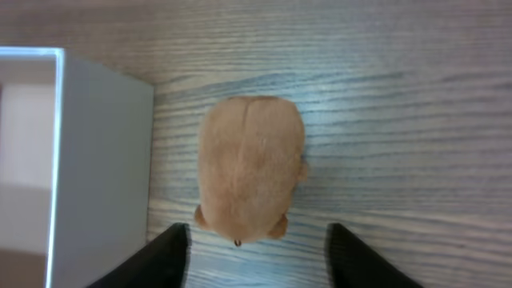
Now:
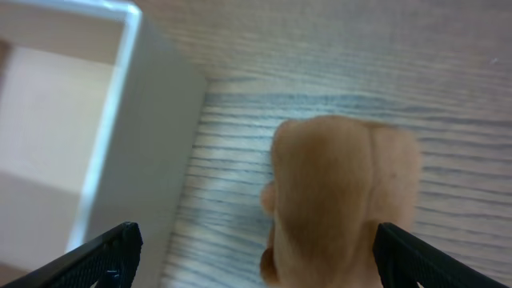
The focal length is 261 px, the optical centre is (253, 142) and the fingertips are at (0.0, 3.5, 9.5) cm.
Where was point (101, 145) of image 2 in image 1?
[56, 147]
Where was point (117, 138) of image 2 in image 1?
[68, 140]
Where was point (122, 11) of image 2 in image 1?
[51, 55]
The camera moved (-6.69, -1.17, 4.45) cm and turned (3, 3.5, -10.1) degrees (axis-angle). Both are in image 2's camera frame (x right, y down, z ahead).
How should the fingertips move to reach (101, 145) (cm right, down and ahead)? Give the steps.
Same point in image 1: (56, 147)
Lens distortion: small
Without the rotation = (56, 147) rotated by (-3, -3.5, 10.1) degrees = (31, 123)
Disparity in x = 31 - 101 = -70 px
Pixels from centre = 31 - 253 = -222 px
Depth = (focal length * move right - pixels from centre * move ahead) / disparity = (261 * (-6.69) - (-222) * 4.45) / (-70) = (-1746.09 - (-987.9)) / (-70) = -758.19 / (-70) = 10.8 cm
Right of the camera = (x - centre x) * depth / focal length = (101 - 253) * 10.8 / 261 = -6.3 cm
Down from the camera = (y - centre y) * depth / focal length = (145 - 142) * 10.8 / 261 = 0.1 cm
From the fingertips = (right, down, depth) - fingertips = (-6.3, 0.1, 10.8) - (0.0, 3.5, 9.5) = (-6.3, -3.4, 1.3) cm
Between the fingers? no
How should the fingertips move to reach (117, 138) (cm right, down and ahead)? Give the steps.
Same point in image 1: (68, 140)
Lens distortion: small
Without the rotation = (68, 140) rotated by (-3, -3.5, 10.1) degrees = (46, 119)
Disparity in x = 46 - 117 = -71 px
Pixels from centre = 46 - 253 = -207 px
Depth = (focal length * move right - pixels from centre * move ahead) / disparity = (261 * (-6.69) - (-207) * 4.45) / (-71) = (-1746.09 - (-921.15)) / (-71) = -824.94 / (-71) = 11.6 cm
Right of the camera = (x - centre x) * depth / focal length = (117 - 253) * 11.6 / 261 = -6.0 cm
Down from the camera = (y - centre y) * depth / focal length = (138 - 142) * 11.6 / 261 = -0.2 cm
From the fingertips = (right, down, depth) - fingertips = (-6.0, -0.2, 11.6) - (0.0, 3.5, 9.5) = (-6.0, -3.7, 2.1) cm
Between the fingers? no
